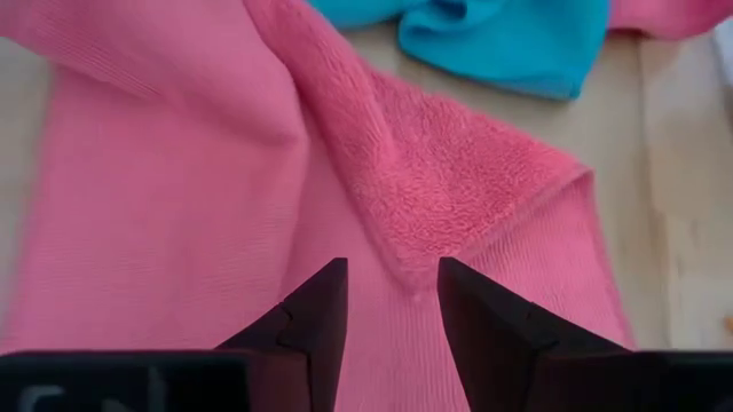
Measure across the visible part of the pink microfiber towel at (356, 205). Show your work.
Real span ≈ 22.8 cm
Endpoints: (34, 205), (594, 205)
Span in the image = 594 − 34 = 560 px
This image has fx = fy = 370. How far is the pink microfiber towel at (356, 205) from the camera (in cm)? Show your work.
Depth = focal length × real span / span in the image = 370 × 22.8 / 560 = 15.1 cm
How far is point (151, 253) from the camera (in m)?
0.137
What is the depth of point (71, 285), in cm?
13.0
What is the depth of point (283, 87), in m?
0.147
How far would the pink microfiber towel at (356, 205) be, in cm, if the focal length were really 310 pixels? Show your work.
Depth = focal length × real span / span in the image = 310 × 22.8 / 560 = 12.6 cm
